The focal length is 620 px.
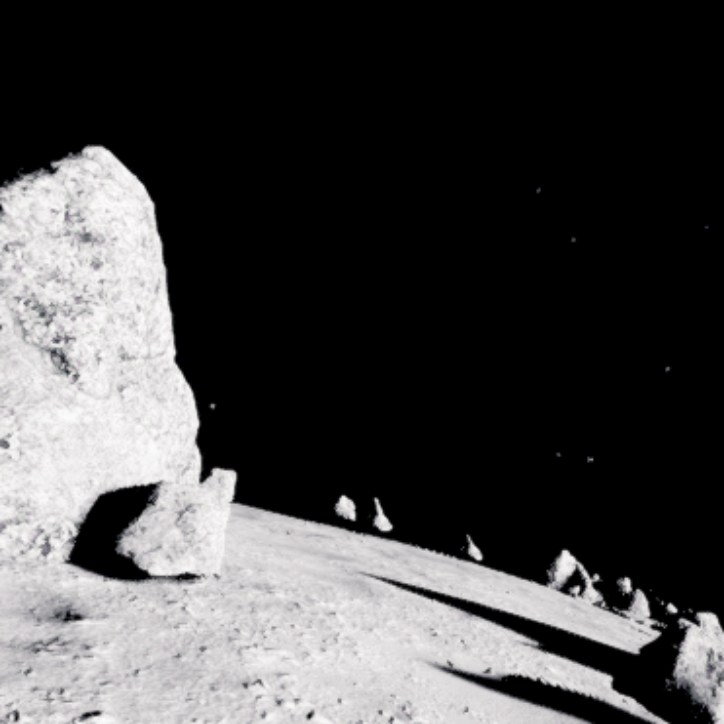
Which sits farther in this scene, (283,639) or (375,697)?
(283,639)

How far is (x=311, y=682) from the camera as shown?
2554 millimetres

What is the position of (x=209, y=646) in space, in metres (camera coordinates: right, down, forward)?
(-0.65, 1.26, 2.70)

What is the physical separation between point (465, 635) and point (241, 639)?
2.23 metres

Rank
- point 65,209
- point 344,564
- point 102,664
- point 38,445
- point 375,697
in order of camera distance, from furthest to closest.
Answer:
point 344,564 > point 65,209 > point 38,445 > point 375,697 > point 102,664

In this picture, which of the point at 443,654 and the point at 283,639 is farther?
the point at 443,654

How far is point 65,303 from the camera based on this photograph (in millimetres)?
3842

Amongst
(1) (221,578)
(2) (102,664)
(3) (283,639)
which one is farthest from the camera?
(1) (221,578)

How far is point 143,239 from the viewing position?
4320 mm

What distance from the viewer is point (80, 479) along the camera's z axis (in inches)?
148

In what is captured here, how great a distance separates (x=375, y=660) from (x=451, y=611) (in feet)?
8.27

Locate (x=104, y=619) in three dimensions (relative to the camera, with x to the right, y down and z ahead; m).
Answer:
(-1.08, 1.12, 2.73)

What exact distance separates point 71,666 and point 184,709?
43 centimetres

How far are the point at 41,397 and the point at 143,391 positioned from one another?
0.64m

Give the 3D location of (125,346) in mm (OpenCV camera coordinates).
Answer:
(-1397, -38, 4185)

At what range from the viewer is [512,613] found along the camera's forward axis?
6.64 m

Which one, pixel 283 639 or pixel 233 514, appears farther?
pixel 233 514

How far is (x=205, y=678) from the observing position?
232 cm

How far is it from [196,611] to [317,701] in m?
1.09

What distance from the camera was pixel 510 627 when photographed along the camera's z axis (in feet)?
18.0

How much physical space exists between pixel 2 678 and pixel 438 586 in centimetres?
579

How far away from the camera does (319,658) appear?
2.92 m

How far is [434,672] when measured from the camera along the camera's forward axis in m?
3.21
